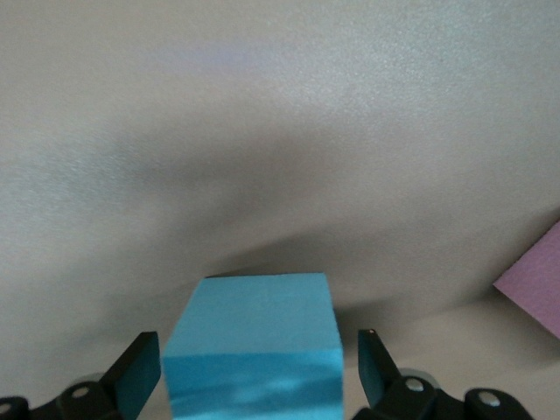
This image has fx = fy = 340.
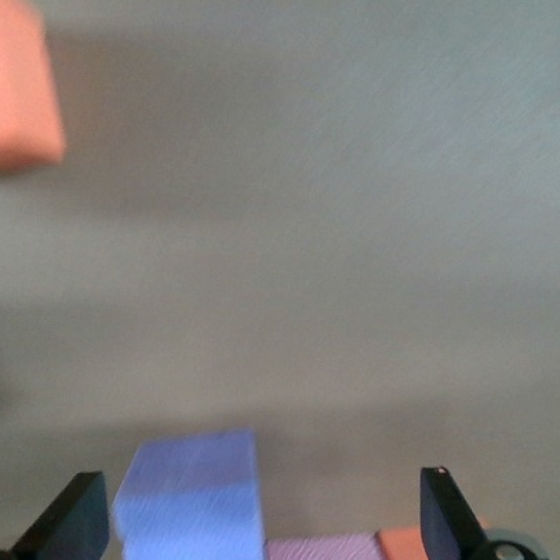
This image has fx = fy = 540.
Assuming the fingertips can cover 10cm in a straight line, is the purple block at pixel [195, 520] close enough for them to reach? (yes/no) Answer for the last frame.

Yes

